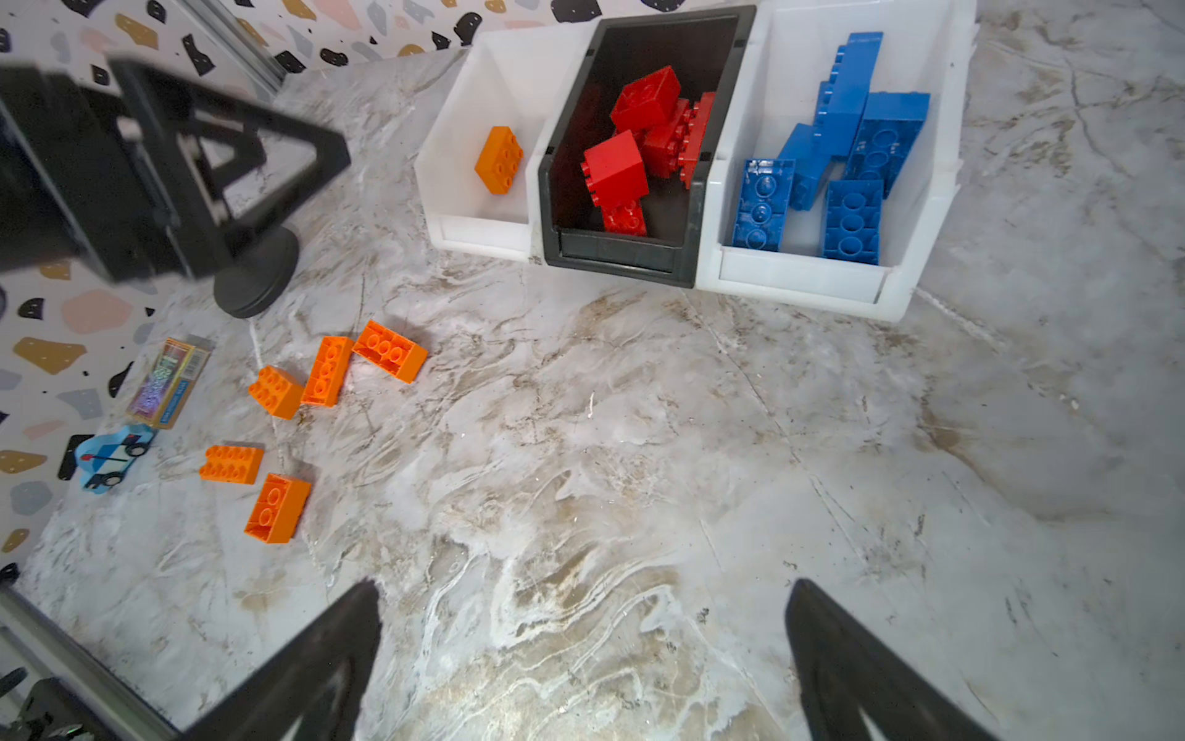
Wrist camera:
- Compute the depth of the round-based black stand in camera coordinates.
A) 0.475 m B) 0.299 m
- A)
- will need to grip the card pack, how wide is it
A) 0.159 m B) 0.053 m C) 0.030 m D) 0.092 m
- B)
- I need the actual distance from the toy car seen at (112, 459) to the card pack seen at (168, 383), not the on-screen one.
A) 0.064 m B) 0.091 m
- B)
